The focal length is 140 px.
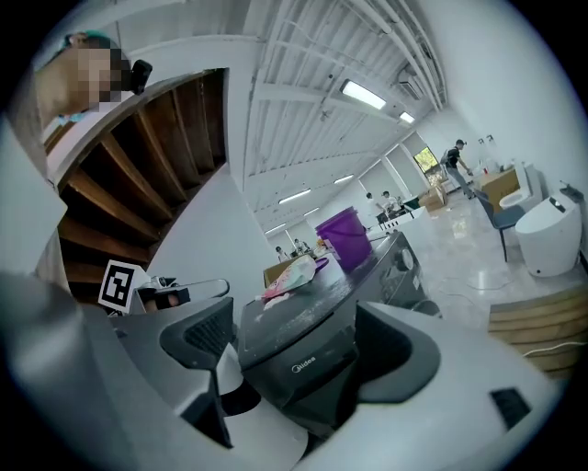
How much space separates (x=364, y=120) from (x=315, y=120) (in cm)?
141.9

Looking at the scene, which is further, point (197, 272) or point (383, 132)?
point (383, 132)

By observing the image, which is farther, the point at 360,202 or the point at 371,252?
the point at 360,202

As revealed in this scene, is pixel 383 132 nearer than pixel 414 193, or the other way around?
pixel 383 132

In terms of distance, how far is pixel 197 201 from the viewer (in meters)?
1.51

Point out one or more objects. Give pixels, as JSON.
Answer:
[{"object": "detergent drawer", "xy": [309, 366]}]

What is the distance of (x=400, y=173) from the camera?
160.61 inches

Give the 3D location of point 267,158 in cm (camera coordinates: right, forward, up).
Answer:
(-47.1, 231.8, 137.1)

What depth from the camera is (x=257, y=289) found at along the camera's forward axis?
159.1 centimetres

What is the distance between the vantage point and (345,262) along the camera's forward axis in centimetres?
43.8

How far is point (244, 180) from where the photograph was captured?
7.232 ft

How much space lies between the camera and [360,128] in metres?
2.63

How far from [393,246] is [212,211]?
181.9 cm

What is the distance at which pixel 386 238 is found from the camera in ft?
1.46

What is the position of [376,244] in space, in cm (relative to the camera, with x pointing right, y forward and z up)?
(30.0, 46.2, -3.6)

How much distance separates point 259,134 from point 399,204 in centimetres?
465.1

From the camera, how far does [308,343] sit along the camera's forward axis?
0.21 metres

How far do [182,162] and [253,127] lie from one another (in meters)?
0.84
